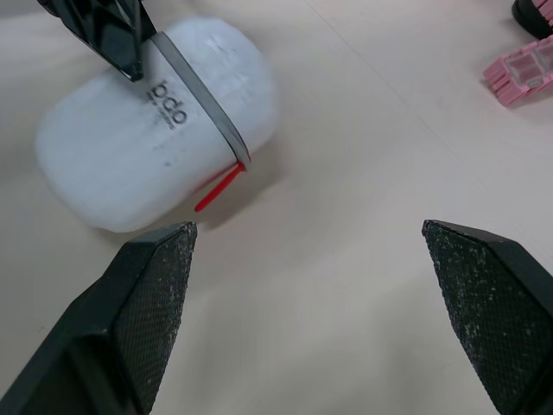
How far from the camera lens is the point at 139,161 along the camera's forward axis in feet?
0.43

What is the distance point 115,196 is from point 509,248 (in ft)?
0.43

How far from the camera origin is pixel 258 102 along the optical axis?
0.15 metres

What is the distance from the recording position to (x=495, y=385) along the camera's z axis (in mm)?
70

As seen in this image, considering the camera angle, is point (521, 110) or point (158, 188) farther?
point (521, 110)

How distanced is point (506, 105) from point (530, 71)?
0.03 metres

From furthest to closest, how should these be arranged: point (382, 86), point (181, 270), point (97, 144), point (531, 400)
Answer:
point (382, 86) > point (97, 144) > point (181, 270) > point (531, 400)

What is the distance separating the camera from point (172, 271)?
0.08 metres

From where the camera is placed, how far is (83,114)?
0.13 m

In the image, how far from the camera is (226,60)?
139 mm

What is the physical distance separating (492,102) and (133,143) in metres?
0.25

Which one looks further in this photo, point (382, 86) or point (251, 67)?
point (382, 86)

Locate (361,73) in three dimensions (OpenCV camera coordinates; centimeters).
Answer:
(6.0, -10.0, 24.6)

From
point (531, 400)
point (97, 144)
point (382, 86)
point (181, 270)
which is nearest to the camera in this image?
point (531, 400)

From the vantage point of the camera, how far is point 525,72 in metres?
0.24

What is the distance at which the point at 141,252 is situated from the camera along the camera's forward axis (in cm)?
7.2

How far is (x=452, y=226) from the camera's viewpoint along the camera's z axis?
0.293ft

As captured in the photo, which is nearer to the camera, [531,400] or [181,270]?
[531,400]

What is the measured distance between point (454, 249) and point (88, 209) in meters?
0.13

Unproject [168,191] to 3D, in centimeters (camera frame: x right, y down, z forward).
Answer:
(-4.7, -0.7, 14.2)

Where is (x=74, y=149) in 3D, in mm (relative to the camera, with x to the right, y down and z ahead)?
(-81, -24, 132)
